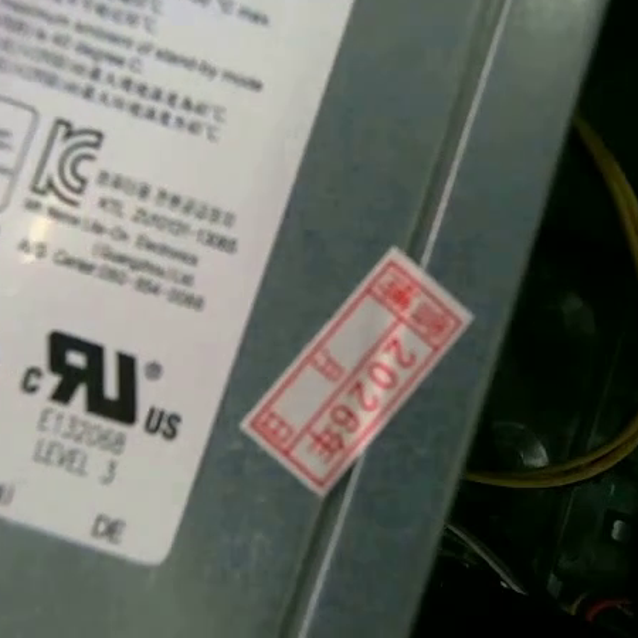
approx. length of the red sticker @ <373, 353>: 1.5 centimeters
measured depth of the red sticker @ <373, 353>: 3.6 centimeters
